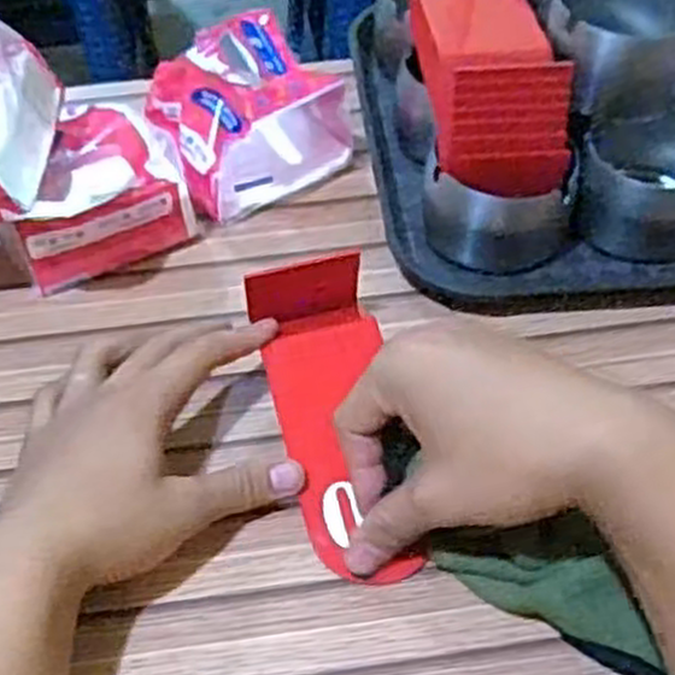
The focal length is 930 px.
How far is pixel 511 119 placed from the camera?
1.642 feet

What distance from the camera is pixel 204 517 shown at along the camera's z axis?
39.3 centimetres

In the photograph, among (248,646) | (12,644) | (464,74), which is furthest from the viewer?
(464,74)

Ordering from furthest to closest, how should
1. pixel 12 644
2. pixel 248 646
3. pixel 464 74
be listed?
1. pixel 464 74
2. pixel 248 646
3. pixel 12 644

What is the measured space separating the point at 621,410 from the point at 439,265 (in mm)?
215

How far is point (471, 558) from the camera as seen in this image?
0.39 metres

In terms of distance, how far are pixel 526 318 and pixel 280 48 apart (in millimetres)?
221

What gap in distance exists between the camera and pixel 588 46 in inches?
20.84

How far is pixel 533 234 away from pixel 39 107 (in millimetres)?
270

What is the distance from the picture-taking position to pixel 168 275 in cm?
53.5

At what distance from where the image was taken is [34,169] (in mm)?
473

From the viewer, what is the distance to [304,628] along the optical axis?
0.38 m

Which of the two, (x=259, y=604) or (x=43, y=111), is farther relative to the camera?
(x=43, y=111)

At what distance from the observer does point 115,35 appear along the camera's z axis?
1591mm

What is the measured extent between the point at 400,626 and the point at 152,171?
0.950 ft

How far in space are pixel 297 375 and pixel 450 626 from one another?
142 millimetres

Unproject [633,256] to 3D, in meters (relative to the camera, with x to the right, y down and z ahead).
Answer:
(0.164, -0.042, 0.539)

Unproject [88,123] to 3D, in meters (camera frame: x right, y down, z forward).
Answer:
(-0.147, -0.122, 0.559)

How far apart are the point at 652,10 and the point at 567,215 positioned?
135mm

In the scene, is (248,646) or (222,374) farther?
(222,374)

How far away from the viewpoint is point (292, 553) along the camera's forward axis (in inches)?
16.18

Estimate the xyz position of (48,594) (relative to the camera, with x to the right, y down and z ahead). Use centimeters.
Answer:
(-10.8, 9.6, 32.9)
